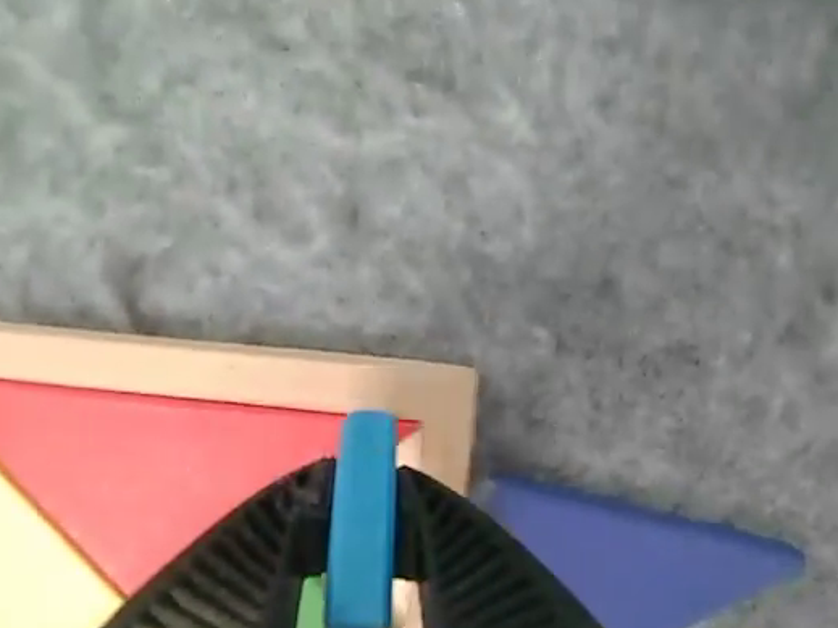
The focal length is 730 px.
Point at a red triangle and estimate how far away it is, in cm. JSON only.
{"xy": [131, 473], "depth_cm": 14.6}
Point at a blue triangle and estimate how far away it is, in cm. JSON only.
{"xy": [651, 570], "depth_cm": 15.1}
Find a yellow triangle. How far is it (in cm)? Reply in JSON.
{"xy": [5, 601], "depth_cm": 15.1}
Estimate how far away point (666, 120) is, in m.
0.137
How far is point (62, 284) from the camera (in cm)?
14.8
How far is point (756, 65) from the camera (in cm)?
13.4
